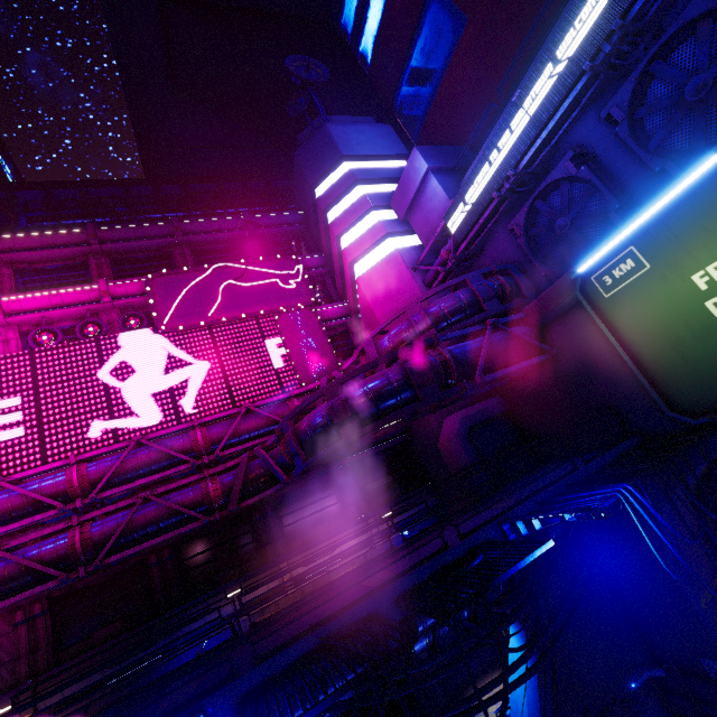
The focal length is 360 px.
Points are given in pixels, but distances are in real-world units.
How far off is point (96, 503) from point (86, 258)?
16.2 m

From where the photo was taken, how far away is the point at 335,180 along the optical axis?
26.8m

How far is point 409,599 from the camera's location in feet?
26.3

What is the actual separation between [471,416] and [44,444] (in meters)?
19.9

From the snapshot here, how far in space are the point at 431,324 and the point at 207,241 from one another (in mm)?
19715

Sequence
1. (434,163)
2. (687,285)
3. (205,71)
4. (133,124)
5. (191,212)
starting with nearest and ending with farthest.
(687,285) < (434,163) < (191,212) < (205,71) < (133,124)

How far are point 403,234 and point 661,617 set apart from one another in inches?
896

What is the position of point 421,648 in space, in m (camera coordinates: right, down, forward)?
(1.70, 7.80, 9.66)

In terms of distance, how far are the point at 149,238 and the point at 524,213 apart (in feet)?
77.8

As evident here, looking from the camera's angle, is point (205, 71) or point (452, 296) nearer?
point (452, 296)

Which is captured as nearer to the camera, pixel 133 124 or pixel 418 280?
pixel 418 280

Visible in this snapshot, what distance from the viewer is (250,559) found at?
18.5 metres

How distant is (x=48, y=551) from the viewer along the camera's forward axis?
1383 centimetres

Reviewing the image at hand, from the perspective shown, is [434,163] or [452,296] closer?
[452,296]

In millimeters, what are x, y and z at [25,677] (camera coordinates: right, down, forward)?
(-13219, 12641, 14219)

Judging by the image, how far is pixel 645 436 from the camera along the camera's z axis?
12250 mm

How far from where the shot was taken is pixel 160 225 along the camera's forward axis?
25016 millimetres

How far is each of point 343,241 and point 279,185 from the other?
17.4 m

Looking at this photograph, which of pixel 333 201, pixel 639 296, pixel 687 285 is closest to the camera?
pixel 687 285

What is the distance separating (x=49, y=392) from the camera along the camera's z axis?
58.2 feet

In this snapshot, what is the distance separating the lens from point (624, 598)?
1447cm

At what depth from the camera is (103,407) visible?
1812cm

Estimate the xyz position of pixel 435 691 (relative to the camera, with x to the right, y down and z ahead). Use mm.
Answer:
(3806, 16531, 17781)
